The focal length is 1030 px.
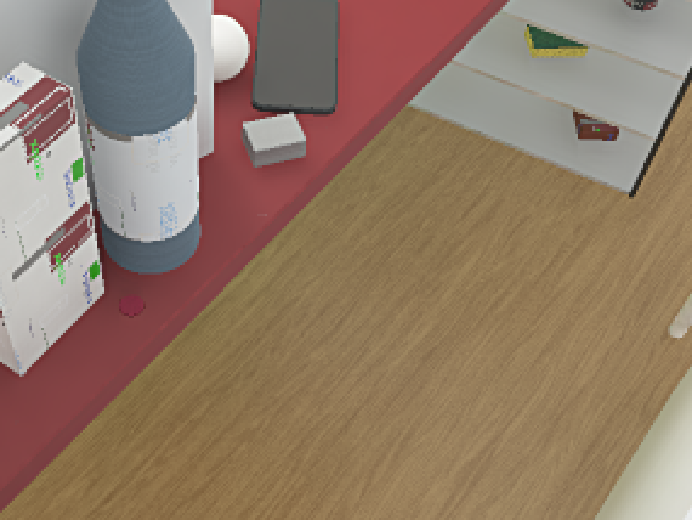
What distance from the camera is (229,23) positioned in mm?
873

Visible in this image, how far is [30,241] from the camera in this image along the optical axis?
63.4 centimetres

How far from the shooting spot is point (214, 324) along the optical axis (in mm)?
1841

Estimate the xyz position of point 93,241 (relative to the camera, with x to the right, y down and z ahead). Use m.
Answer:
(-0.177, -0.013, 0.706)

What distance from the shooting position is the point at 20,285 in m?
0.65

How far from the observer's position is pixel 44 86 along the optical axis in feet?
1.95

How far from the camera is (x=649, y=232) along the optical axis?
6.797ft

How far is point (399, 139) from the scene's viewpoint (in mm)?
2164

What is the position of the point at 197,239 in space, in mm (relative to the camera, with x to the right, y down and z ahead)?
(-115, -16, 789)

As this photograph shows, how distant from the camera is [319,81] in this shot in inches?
35.67

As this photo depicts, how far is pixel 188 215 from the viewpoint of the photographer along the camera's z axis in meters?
0.74

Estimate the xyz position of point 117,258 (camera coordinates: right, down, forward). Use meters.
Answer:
(-0.174, -0.001, 0.769)
